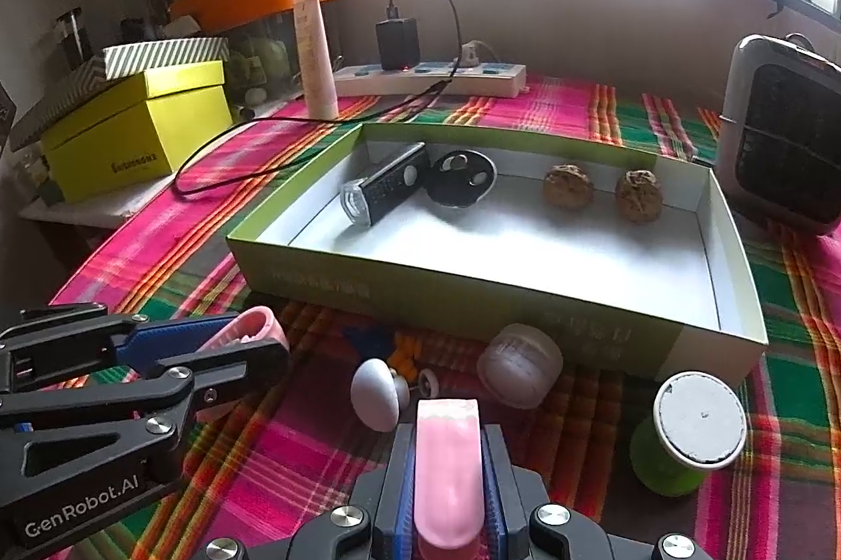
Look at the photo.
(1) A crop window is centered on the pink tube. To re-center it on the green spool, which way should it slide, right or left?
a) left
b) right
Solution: b) right
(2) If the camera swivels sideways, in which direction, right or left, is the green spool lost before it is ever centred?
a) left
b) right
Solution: a) left
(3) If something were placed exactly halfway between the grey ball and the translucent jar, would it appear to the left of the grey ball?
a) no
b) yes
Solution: a) no
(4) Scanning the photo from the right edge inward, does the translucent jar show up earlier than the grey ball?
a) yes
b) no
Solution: a) yes
